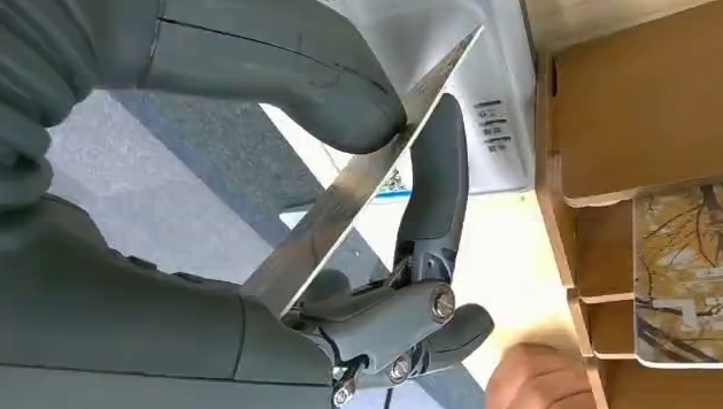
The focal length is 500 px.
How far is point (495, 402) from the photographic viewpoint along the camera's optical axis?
14.26 inches

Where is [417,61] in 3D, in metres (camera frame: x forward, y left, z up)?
(0.167, -0.019, 0.049)

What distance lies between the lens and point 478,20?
5.88 inches

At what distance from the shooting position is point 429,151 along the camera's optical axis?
0.453 feet

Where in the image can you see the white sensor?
(409, 2)

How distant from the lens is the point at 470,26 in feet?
0.499

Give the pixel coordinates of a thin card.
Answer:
(362, 182)

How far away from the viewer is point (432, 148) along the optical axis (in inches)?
5.42

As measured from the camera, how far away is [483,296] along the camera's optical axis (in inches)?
12.61

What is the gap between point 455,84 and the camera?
0.167 m

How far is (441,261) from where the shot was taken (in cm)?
13.8
